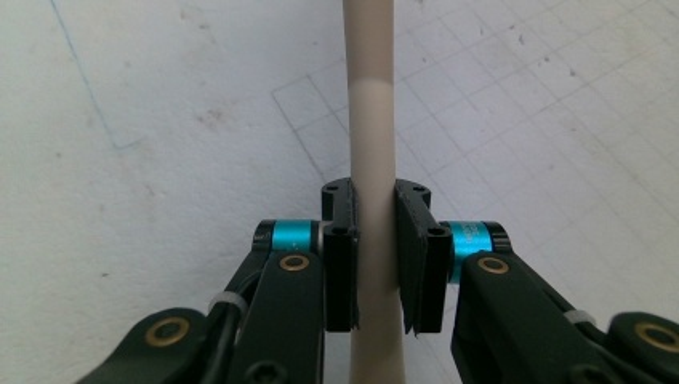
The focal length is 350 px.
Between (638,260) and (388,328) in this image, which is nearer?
(388,328)

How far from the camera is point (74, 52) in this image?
0.552 feet

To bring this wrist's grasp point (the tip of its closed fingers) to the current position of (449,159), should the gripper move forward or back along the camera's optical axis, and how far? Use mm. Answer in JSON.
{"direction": "forward", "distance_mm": 39}

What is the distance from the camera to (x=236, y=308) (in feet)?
0.202

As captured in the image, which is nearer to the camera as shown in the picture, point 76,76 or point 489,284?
point 489,284

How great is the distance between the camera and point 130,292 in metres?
0.128

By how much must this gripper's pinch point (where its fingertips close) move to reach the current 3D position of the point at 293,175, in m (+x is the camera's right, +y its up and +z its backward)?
(-0.029, 0.015, -0.034)

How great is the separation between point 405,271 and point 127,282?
0.348ft

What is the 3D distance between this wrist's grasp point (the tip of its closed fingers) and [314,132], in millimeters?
58

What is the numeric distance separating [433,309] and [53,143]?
6.65 inches

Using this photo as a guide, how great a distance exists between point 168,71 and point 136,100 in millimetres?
20

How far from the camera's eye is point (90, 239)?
135 millimetres

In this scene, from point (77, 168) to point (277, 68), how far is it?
3.85 inches

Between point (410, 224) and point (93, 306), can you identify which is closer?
point (410, 224)

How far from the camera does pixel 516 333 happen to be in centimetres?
5.0

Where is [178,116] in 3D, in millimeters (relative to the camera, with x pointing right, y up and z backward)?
(-73, 34, -156)

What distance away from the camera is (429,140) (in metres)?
0.156

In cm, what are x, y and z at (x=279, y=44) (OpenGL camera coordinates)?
(-3.0, 7.4, -17.4)

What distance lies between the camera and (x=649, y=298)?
0.436 ft

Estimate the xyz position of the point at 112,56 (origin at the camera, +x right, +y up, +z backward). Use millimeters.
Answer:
(-111, 66, -168)

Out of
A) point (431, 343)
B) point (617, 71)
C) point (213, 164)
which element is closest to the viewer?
point (431, 343)

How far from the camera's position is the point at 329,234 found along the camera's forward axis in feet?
0.246

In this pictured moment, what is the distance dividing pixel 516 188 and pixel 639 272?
0.056 m

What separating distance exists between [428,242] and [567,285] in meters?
0.096

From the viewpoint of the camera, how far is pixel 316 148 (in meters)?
0.153

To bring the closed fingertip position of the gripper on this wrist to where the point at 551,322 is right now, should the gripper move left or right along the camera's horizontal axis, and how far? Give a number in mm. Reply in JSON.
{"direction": "right", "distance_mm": 23}

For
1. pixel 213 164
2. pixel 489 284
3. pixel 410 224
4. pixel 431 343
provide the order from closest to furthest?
pixel 489 284, pixel 410 224, pixel 431 343, pixel 213 164
